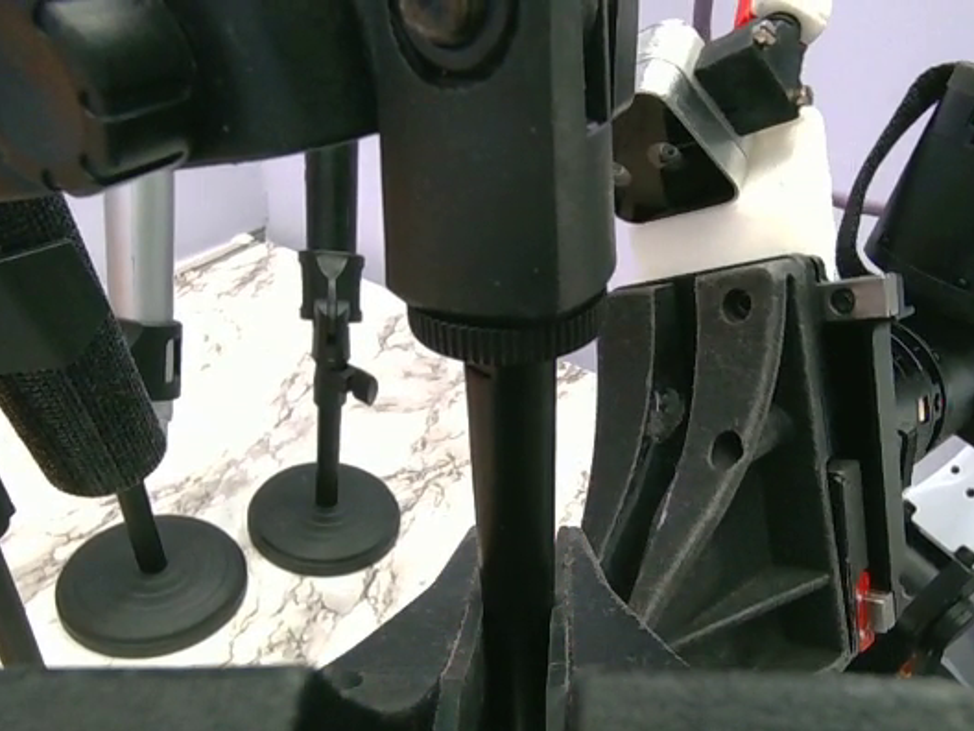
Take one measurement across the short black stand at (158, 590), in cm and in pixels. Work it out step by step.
True size ≈ 10.9 cm
Opposite edges: (81, 548), (221, 626)
Apparent size = √((221 − 81)² + (626 − 548)²) = 160 px
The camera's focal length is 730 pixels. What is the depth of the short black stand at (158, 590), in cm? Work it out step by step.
Distance = focal length × true size ÷ apparent size = 730 × 10.9 ÷ 160 = 49.7 cm
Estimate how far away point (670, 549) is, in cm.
15.8
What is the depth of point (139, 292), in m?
0.40
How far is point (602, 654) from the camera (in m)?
0.08
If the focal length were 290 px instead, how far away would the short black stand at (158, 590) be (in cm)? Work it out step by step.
Distance = focal length × true size ÷ apparent size = 290 × 10.9 ÷ 160 = 19.8 cm
